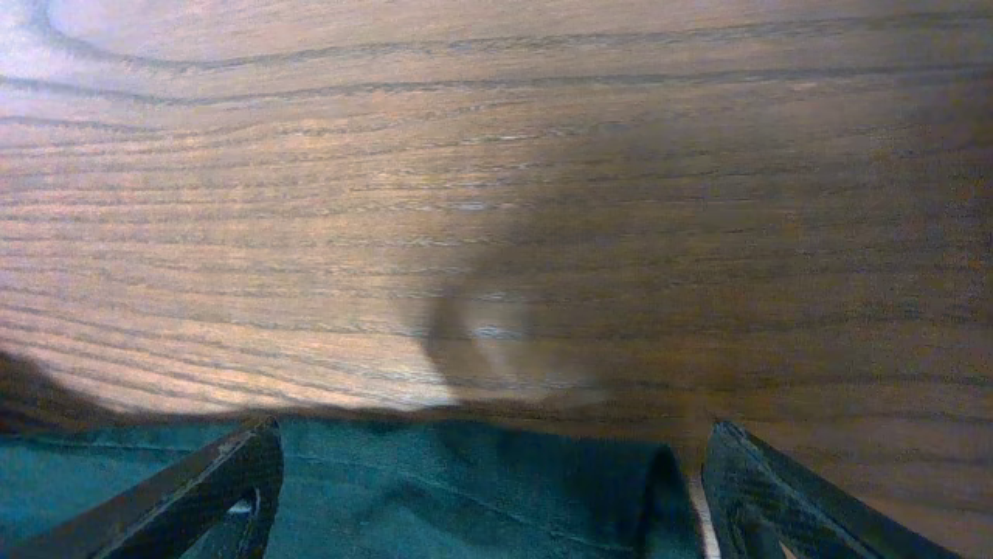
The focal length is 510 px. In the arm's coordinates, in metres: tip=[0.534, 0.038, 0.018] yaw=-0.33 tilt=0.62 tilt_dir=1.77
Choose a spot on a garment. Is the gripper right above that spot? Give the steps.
Garment: pixel (450, 488)
Where the gripper would land: (524, 436)
Offset right in the picture ≈ -0.018 m
Offset up in the picture ≈ -0.012 m
Picture right, in the arm's axes = (cos(yaw), sin(yaw)) = (cos(-0.33), sin(-0.33)) = (0.946, -0.324)
Picture up, in the arm's axes = (-sin(yaw), cos(yaw)) = (0.324, 0.946)
Move = offset right * picture right + offset up * picture up = -0.018 * (0.946, -0.324) + (-0.012) * (0.324, 0.946) = (-0.021, -0.006) m
New position = tip + move = (0.534, 0.038) + (-0.021, -0.006) = (0.513, 0.032) m
Length of the move = sqrt((-0.021)^2 + (-0.006)^2) = 0.022 m
Lined up (within 0.02 m)? 0.022 >= 0.02, so no
